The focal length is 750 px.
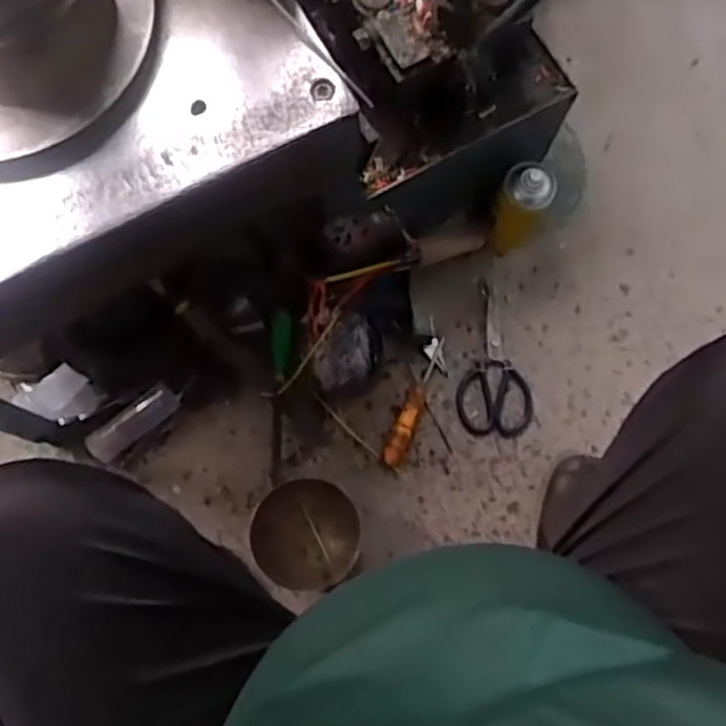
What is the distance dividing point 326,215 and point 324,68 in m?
0.188

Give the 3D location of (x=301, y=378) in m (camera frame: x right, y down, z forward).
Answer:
(-0.081, 0.020, 0.991)

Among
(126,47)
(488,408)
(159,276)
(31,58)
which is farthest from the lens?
(488,408)

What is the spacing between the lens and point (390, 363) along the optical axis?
1.014 metres

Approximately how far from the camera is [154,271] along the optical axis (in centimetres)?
90.4

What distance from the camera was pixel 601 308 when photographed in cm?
105.2

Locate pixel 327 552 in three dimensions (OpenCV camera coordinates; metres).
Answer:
(-0.045, 0.243, 0.968)

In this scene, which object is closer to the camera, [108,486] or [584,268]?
[108,486]

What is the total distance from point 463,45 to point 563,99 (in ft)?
0.556

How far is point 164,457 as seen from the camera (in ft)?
3.230

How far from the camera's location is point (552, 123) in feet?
2.994

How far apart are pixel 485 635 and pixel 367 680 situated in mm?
74

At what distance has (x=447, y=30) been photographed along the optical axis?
73.7 centimetres

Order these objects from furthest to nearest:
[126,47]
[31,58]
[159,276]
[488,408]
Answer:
[488,408]
[159,276]
[126,47]
[31,58]

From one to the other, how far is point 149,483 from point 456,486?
1.310ft

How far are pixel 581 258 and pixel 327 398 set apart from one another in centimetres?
40.6

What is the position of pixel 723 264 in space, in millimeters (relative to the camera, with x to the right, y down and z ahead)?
(500, -136, 1046)

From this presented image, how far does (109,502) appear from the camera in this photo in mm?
556

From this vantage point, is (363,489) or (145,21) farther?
(363,489)

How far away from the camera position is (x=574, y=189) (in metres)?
1.053

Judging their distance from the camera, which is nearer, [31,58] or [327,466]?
[31,58]

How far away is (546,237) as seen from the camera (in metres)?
1.054

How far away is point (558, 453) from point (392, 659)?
0.629 metres
